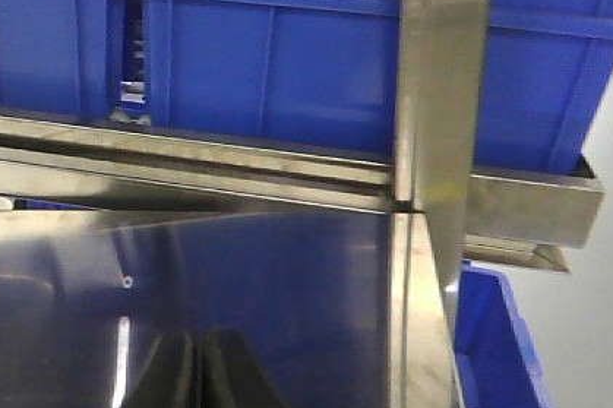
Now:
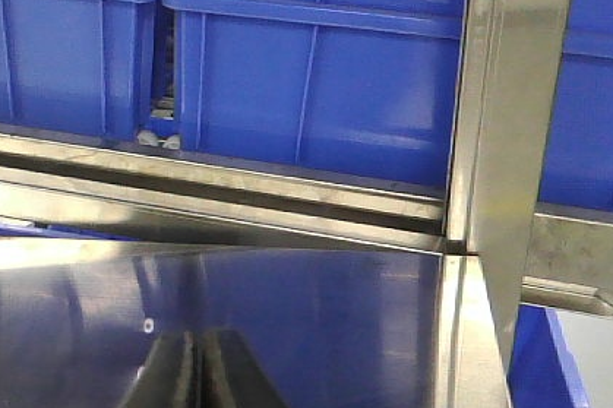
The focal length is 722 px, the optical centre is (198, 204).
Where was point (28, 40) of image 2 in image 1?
[5, 25]
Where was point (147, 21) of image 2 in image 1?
[117, 5]
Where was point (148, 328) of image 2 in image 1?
[127, 284]
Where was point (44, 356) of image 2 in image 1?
[29, 311]
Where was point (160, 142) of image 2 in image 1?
[132, 120]
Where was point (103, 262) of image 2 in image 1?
[81, 230]
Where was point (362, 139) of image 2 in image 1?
[318, 112]
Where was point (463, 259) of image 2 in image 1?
[410, 217]
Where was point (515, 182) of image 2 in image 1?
[453, 143]
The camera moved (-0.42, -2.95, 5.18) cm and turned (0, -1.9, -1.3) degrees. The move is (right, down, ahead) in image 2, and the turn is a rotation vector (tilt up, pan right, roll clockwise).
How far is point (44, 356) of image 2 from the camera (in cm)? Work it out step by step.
Same point in image 1: (29, 311)
Lens distortion: small
Without the rotation = (29, 311) rotated by (0, 1.9, 1.3) degrees = (52, 307)
Disparity in y = 307 − 356 = -49 px
Pixels from centre = 307 − 204 = 103 px
Depth = (focal length × move down − pixels from centre × move ahead) ÷ disparity = (722 × (-2.95) − 103 × 5.18) ÷ (-49) = (-2129.9 − 533.54) ÷ (-49) = -2663.44 ÷ (-49) = 54.4 cm
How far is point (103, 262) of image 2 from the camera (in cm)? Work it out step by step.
Same point in image 1: (81, 230)
Lens distortion: small
Without the rotation = (81, 230) rotated by (0, 1.9, 1.3) degrees = (105, 227)
Disparity in y = 227 − 262 = -35 px
Pixels from centre = 227 − 204 = 23 px
Depth = (focal length × move down − pixels from centre × move ahead) ÷ disparity = (722 × (-2.95) − 23 × 5.18) ÷ (-35) = (-2129.9 − 119.14) ÷ (-35) = -2249.04 ÷ (-35) = 64.3 cm
